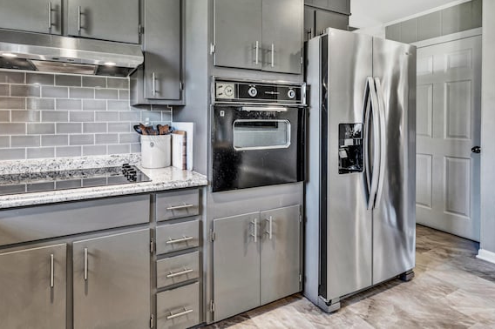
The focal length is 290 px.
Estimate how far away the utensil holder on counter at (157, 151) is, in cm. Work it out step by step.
Edge pixels: (155, 135), (155, 168)
Actual size ≈ 24.7 cm
Size in the image = 168 − 135 = 33 px
Distance = focal length × actual size / size in the image = 290 × 24.7 / 33 = 217.1 cm
